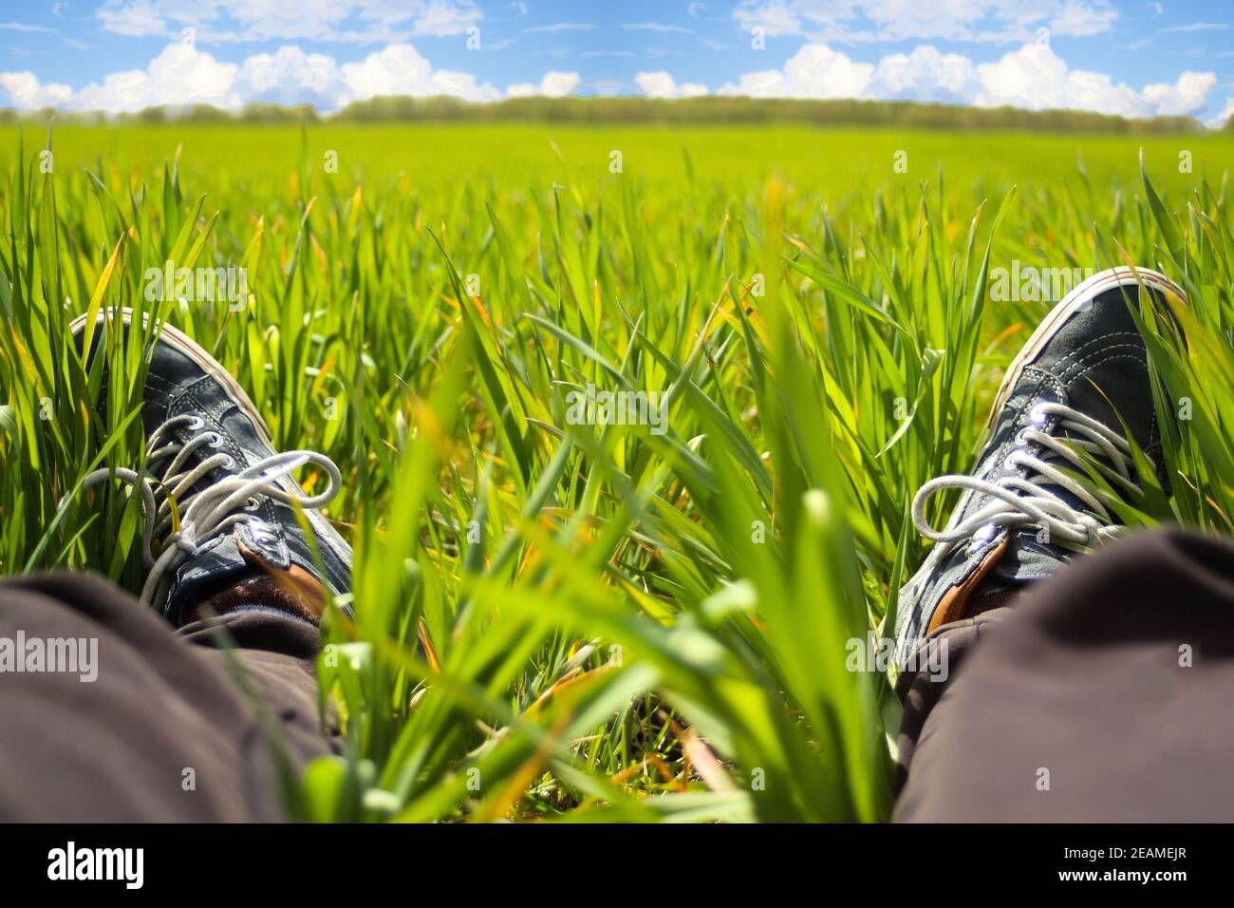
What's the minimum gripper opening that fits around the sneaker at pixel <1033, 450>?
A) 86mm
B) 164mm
A

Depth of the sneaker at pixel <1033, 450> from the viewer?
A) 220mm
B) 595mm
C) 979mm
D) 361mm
B

